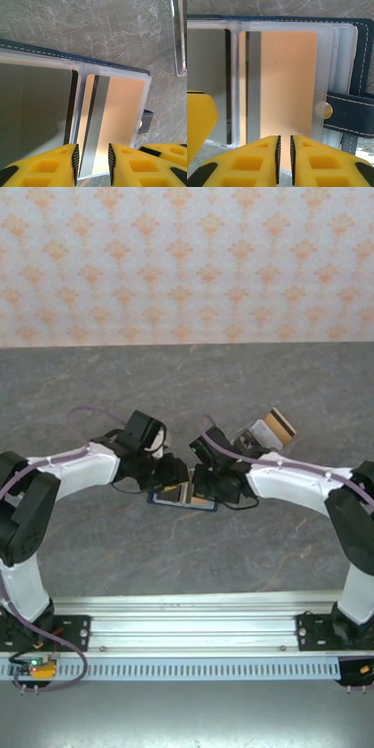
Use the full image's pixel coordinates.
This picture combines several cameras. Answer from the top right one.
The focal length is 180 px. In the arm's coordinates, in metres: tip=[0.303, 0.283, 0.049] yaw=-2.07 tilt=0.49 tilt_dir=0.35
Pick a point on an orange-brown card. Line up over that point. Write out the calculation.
Orange-brown card: at (288, 78)
Spot straight below the gripper: (293, 132)
Gap right in the image ~ -0.004 m
Gap up in the image ~ 0.033 m
Image right, in the arm's axes = (cos(yaw), sin(yaw)) = (cos(-2.07), sin(-2.07)) = (-0.479, -0.878)
Image up, in the arm's axes = (-sin(yaw), cos(yaw)) = (0.878, -0.479)
Move = gap right * image right + gap up * image up = -0.004 * (-0.479, -0.878) + 0.033 * (0.878, -0.479) = (0.031, -0.012) m
Goal = tip + move = (0.303, 0.283) + (0.031, -0.012) = (0.334, 0.271) m
Distance to move = sqrt(0.031**2 + (-0.012)**2) = 0.033 m
Lined up already (within 0.02 m)? 0.033 >= 0.02, so no
